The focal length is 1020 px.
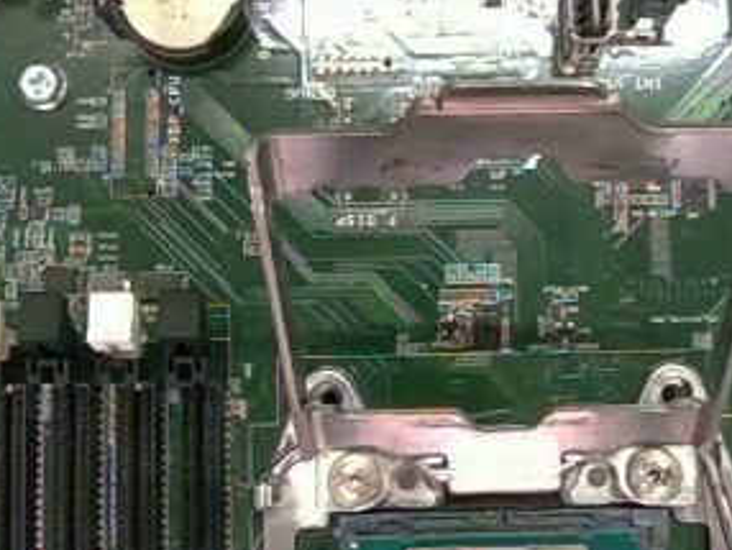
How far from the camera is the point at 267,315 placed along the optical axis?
6.54 inches

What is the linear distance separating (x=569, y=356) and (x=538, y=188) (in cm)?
2.8

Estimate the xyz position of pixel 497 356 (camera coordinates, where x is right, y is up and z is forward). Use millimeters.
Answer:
(21, -13, 163)

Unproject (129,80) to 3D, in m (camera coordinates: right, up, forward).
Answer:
(-0.039, 0.032, 0.172)

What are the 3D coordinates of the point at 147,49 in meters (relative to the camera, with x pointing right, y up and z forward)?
(-0.035, 0.037, 0.170)

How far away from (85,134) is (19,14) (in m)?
0.024

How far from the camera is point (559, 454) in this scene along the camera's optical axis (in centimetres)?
15.5

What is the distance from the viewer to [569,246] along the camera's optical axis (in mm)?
164

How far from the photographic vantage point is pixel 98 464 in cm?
16.4

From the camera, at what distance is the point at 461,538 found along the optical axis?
15.5cm

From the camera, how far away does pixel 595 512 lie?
6.06 inches

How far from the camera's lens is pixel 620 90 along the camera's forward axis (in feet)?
0.543

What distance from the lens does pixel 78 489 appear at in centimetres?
16.4

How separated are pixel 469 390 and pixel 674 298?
0.036 meters

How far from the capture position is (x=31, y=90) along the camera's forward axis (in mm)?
171

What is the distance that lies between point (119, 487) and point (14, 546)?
1.9 centimetres

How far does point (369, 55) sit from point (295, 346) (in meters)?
0.050

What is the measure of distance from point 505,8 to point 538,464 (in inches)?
2.94
